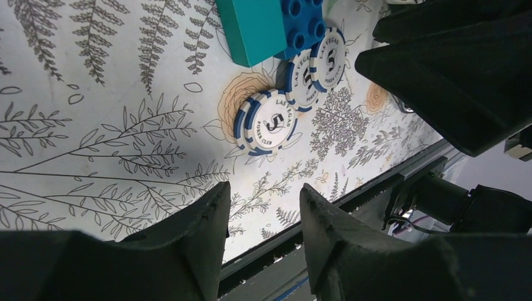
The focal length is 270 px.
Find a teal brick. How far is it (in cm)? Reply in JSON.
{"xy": [251, 17], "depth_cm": 11.5}
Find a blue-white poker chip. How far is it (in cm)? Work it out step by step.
Location: (327, 52)
Endpoints: (328, 27), (328, 91)
Apparent size = 91 - 27 = 64 px
True size: about 3.8 cm
Distance = focal length * true size / apparent size = 270 * 3.8 / 64 = 16.0 cm
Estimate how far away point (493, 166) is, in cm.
61.2
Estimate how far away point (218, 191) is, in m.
0.124
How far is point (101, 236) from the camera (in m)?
0.123
